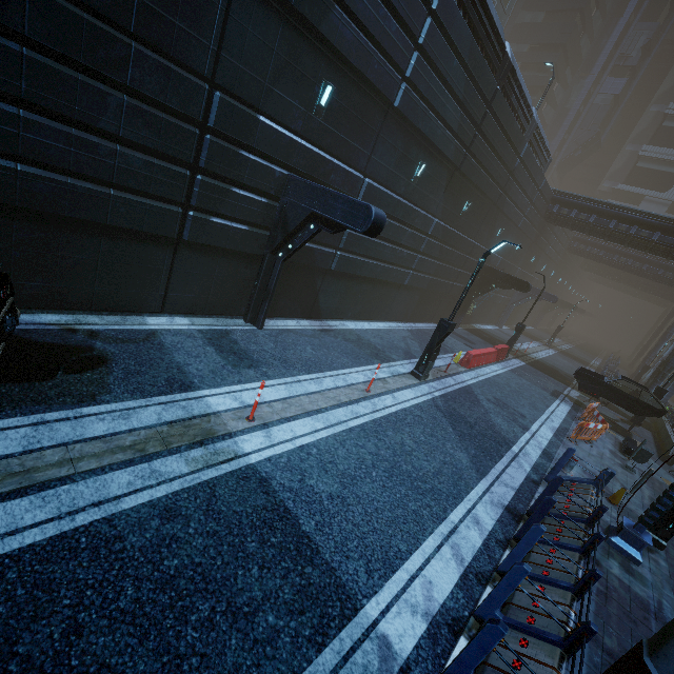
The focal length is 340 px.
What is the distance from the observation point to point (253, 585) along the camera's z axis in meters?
4.31

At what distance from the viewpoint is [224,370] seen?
8469 mm

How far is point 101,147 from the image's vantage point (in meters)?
6.91

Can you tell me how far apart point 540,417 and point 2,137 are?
59.8 feet

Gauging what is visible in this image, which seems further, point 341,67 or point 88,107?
point 341,67

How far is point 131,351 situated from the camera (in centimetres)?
771

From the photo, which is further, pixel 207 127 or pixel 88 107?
pixel 207 127

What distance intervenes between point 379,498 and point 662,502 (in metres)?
6.59

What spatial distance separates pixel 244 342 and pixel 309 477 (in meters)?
5.14

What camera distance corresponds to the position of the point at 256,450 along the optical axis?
643 cm

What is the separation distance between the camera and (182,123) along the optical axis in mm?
7688

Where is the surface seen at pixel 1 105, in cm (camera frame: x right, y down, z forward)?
(-575, -396, 578)

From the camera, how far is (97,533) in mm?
4164

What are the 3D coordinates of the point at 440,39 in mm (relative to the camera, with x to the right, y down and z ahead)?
(3518, -10090, 11430)

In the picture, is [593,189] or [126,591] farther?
[593,189]

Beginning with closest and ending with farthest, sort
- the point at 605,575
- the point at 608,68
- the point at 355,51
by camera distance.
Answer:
the point at 605,575, the point at 355,51, the point at 608,68

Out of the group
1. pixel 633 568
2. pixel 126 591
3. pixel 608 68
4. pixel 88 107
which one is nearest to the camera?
pixel 126 591

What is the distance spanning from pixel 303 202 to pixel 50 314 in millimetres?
6864

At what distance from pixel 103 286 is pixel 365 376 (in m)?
7.85

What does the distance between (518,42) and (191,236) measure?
64.2 m

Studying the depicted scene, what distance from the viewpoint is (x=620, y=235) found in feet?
80.4

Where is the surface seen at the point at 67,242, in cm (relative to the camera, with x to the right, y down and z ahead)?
(-598, -210, 749)

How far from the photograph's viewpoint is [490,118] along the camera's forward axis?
619 inches
